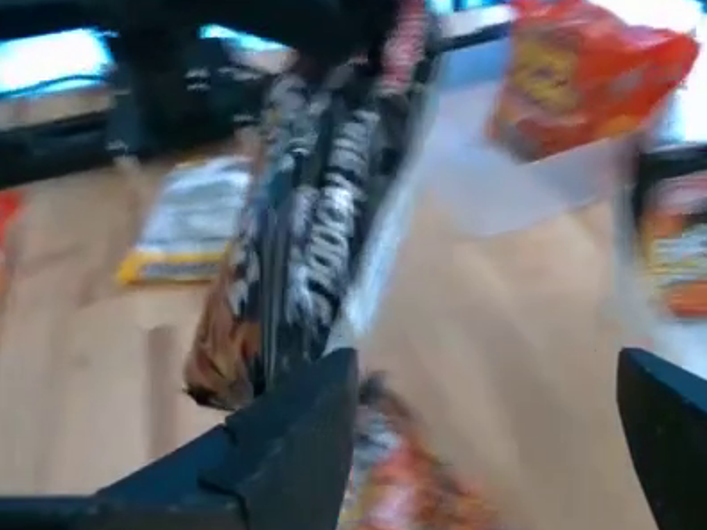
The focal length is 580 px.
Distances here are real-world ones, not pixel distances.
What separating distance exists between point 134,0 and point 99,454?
0.795 ft

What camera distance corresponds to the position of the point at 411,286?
39.2cm

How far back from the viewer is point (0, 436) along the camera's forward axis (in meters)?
0.354

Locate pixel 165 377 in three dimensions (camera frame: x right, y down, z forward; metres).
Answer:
(-0.111, 0.068, 0.367)

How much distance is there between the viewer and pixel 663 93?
1.238 feet

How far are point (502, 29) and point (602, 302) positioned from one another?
0.347 m

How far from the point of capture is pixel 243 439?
72mm

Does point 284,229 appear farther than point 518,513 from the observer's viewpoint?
No

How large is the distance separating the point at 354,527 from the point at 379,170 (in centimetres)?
15.5

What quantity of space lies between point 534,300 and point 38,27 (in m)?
0.709

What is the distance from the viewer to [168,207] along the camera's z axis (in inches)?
17.40

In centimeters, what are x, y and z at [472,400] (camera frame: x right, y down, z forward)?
(6.7, 7.6, 32.0)

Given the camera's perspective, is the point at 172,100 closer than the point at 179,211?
No

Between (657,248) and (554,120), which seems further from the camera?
(554,120)

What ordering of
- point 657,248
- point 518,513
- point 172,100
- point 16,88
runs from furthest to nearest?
point 16,88
point 172,100
point 657,248
point 518,513

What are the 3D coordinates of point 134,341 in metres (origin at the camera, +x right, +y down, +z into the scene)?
(-0.137, 0.049, 0.392)

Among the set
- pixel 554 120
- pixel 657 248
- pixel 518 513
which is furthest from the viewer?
pixel 554 120

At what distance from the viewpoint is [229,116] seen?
55.8 cm

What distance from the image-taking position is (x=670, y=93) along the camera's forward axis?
377 mm

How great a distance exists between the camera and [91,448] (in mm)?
338

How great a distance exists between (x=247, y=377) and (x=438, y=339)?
0.669 feet

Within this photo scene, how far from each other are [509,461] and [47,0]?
2.493 feet

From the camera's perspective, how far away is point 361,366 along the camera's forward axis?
0.349 meters
